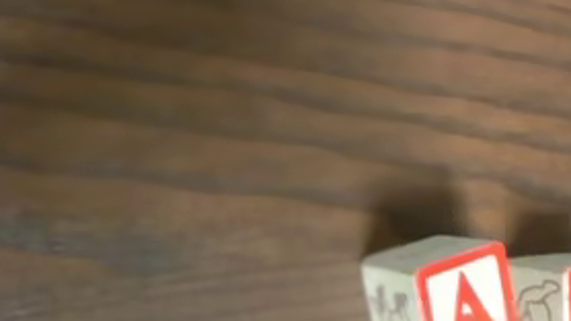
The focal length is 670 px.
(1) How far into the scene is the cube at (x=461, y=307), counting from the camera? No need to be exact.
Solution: ~168 mm.
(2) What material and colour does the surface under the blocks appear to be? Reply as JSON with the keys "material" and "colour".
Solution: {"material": "wood", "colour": "brown"}
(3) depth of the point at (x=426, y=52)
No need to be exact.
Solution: ~204 mm.
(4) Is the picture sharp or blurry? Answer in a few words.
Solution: Rather blurry.
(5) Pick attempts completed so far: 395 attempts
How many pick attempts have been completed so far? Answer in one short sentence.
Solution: So far, 395 pick attempts have been completed.
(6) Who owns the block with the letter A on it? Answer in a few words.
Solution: Can't tell from the photo.
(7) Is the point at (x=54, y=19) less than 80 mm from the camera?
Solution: No.
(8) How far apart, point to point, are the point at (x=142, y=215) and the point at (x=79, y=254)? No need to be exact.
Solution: ~17 mm.
